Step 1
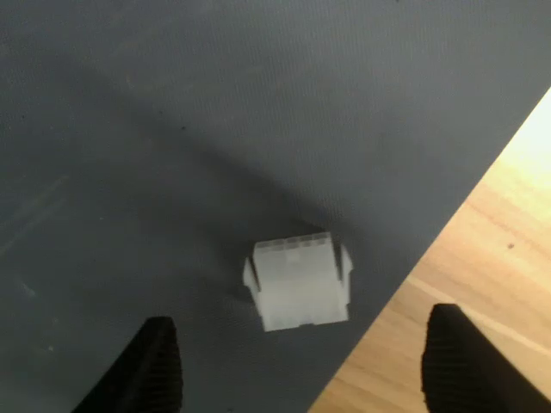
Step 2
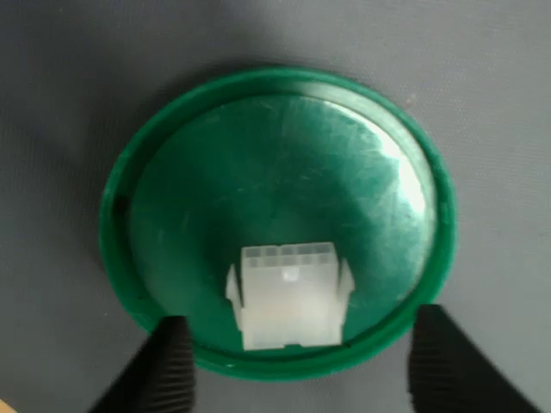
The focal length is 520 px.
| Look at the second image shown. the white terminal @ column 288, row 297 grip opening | 3.0 centimetres |
